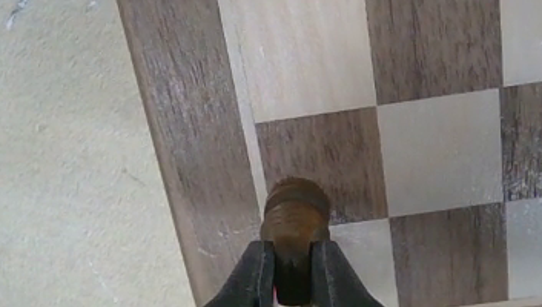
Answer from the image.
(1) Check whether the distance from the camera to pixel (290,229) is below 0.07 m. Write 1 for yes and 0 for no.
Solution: 0
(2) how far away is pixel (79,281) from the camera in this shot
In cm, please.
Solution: About 21.3 cm from the camera.
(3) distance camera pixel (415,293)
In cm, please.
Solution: Looks like 18.0 cm.
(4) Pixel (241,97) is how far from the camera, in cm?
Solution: Depth: 16.2 cm.
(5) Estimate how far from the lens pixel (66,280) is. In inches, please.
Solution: The depth is 8.4 in.
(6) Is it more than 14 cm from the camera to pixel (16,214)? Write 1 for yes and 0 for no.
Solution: 1
